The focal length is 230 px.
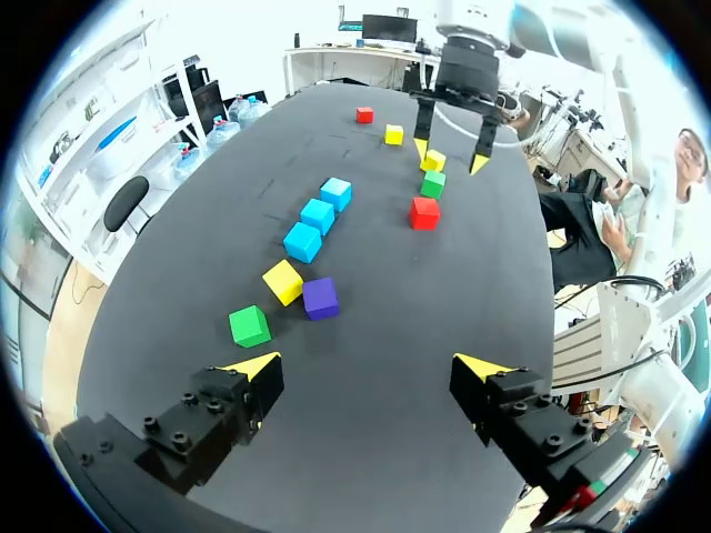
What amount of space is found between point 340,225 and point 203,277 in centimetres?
19.2

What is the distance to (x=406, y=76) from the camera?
172.7 centimetres

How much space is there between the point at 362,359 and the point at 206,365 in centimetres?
17.3

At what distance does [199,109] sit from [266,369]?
1.924 m

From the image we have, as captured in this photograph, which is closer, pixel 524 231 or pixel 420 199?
pixel 420 199

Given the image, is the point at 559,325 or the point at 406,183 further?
the point at 559,325

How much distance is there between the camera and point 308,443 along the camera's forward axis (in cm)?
17.1

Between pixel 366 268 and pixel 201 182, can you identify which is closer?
pixel 366 268

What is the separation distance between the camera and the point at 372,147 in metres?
0.393

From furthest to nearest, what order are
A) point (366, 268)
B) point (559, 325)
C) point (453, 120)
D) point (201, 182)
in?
1. point (559, 325)
2. point (453, 120)
3. point (201, 182)
4. point (366, 268)

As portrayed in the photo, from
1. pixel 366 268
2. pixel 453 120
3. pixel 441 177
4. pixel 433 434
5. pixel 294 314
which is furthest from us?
pixel 453 120

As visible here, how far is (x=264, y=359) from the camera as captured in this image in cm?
9.8

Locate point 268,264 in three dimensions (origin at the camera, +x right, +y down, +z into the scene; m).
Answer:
(-0.116, -0.008, 0.261)

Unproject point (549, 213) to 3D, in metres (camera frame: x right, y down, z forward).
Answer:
(0.838, -0.265, 0.804)

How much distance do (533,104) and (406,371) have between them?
2.847m

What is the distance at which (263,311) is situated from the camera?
23.3 centimetres

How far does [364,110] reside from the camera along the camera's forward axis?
42.0cm

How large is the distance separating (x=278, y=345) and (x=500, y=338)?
0.800ft

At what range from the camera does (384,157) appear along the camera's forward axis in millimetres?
376

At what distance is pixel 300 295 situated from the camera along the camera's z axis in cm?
24.3

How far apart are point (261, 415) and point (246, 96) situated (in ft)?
7.837

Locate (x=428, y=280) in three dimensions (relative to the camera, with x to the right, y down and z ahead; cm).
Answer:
(7.1, 1.0, 26.2)

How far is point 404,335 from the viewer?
0.230m
